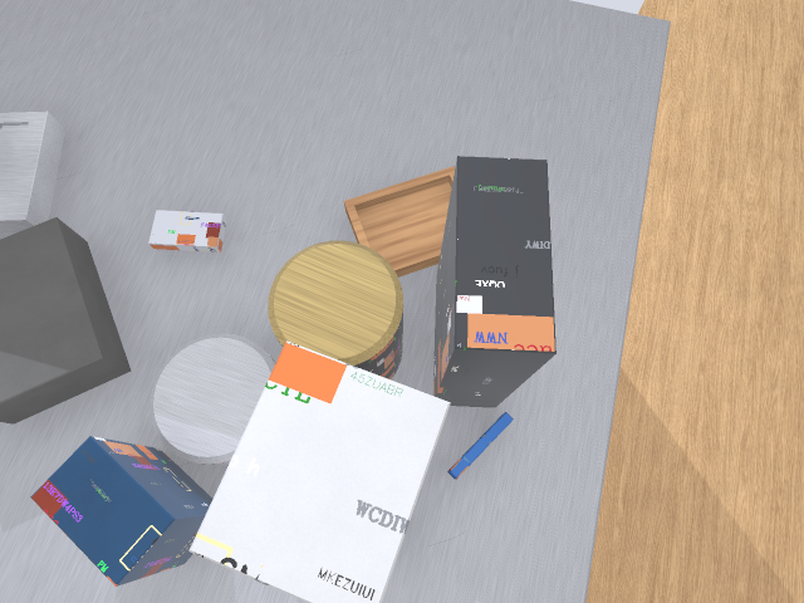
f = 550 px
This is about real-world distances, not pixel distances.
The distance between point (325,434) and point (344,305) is 0.102 meters.
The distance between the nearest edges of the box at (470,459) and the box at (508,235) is 0.007 meters.
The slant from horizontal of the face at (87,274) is 90 degrees.
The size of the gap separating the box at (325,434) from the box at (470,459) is 0.019 meters.
